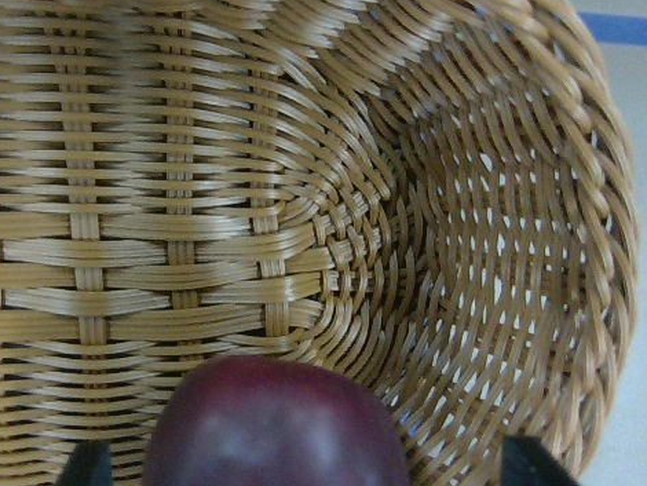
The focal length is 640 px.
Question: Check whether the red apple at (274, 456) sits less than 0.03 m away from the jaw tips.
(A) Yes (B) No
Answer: A

